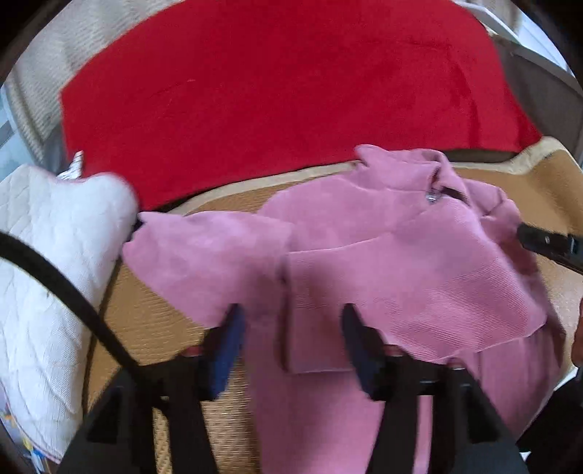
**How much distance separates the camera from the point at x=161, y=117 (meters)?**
0.354 meters

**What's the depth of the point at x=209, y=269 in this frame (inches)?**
9.2 inches

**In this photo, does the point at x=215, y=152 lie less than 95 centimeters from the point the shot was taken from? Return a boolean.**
true

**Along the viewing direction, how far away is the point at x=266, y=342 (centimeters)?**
19.5 centimeters

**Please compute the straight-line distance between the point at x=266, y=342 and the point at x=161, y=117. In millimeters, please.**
468 millimeters

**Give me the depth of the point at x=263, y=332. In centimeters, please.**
20.0 centimeters

